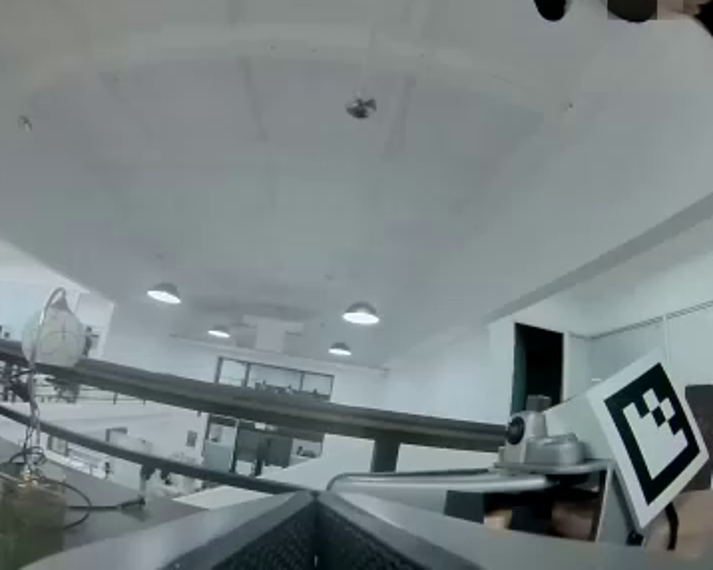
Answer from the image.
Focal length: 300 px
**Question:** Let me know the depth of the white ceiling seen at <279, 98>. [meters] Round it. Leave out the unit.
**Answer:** 2.7

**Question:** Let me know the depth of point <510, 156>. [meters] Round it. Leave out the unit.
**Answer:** 3.0

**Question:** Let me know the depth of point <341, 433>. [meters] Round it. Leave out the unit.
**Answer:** 0.7

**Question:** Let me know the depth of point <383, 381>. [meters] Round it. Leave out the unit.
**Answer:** 6.2

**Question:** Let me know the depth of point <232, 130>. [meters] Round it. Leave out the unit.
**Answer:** 2.9

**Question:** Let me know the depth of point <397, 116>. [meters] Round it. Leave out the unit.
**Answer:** 2.8

